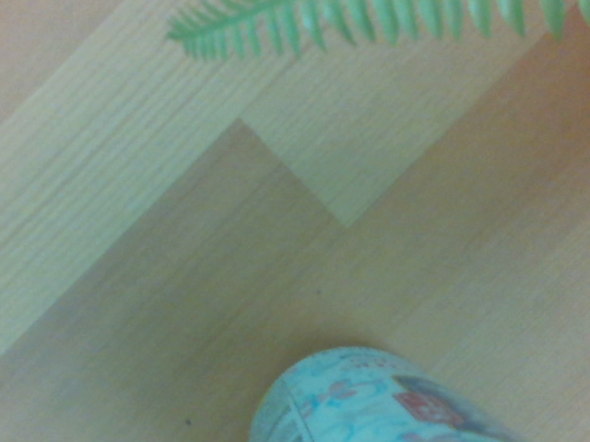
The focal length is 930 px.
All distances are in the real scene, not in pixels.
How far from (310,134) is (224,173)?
0.024 meters

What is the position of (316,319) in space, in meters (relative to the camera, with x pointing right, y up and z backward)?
(0.005, -0.025, -0.235)

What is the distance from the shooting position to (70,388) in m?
0.228

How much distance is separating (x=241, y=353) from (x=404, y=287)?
0.045m

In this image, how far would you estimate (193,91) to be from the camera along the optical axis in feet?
0.764

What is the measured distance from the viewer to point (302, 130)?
0.775ft

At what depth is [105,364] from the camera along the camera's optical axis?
229 millimetres

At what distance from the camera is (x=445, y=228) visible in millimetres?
239

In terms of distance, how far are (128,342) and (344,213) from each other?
0.063 m

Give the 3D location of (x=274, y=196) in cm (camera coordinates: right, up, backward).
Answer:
(-0.5, 0.6, -23.5)

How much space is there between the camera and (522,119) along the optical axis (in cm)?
24.4

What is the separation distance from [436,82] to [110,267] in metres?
0.095

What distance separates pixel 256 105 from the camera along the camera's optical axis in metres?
0.235

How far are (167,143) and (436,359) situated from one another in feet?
0.286

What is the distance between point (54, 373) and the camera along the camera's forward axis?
22.8 cm

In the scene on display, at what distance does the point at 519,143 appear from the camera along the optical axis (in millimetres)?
244

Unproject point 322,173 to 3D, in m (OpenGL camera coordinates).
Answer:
(0.007, 0.012, -0.237)

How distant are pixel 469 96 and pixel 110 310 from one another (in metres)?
0.105
